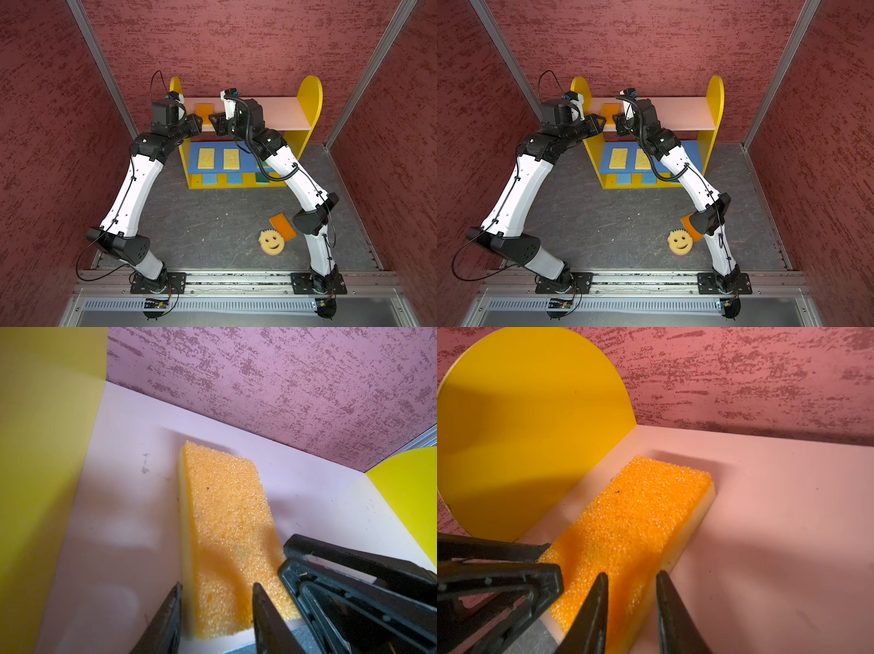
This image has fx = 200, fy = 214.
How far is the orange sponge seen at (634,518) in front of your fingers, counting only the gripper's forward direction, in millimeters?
about 40 millimeters

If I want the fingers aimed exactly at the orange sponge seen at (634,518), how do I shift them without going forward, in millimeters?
right 5 millimeters, up 3 millimeters

